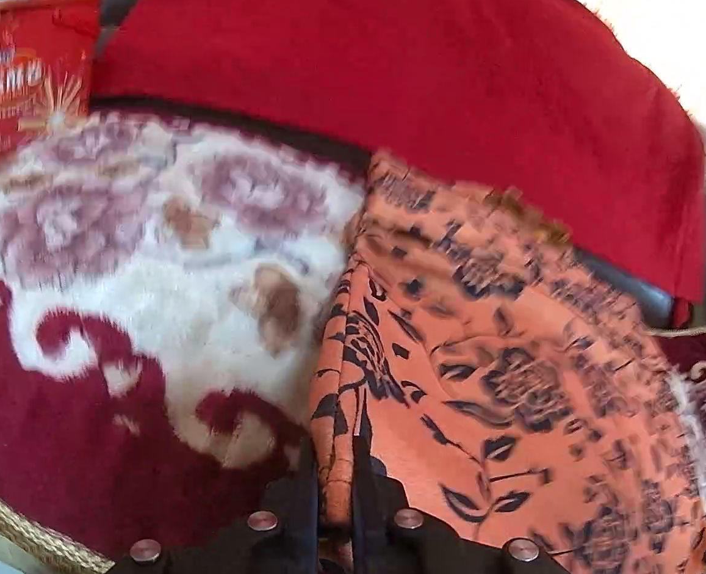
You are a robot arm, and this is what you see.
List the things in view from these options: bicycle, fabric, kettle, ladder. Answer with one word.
fabric
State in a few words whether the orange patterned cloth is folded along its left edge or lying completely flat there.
folded along that edge
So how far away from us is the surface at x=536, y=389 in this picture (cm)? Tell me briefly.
About 24.1 centimeters from the camera.
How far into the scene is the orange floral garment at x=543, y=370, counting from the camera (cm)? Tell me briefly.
The depth is 25.7 centimeters.
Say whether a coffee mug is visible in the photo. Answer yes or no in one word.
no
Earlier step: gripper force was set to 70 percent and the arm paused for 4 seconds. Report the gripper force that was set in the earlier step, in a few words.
70 percent
